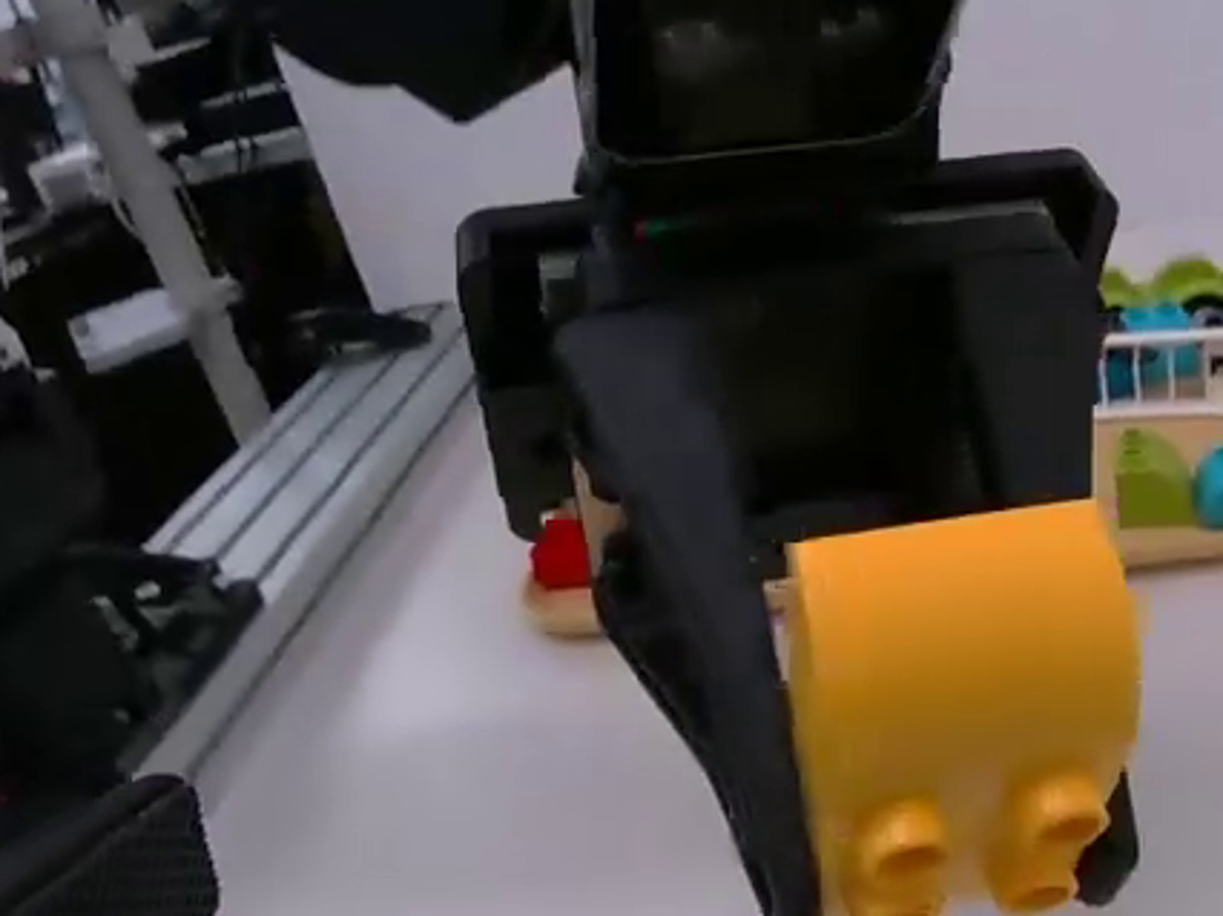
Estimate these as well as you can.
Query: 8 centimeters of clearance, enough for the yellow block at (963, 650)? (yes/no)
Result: Yes.
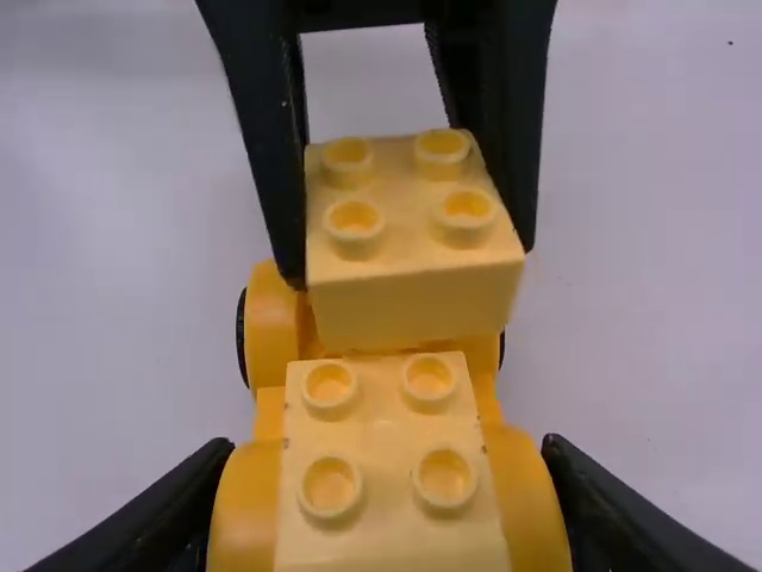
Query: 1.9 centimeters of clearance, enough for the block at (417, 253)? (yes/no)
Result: No.
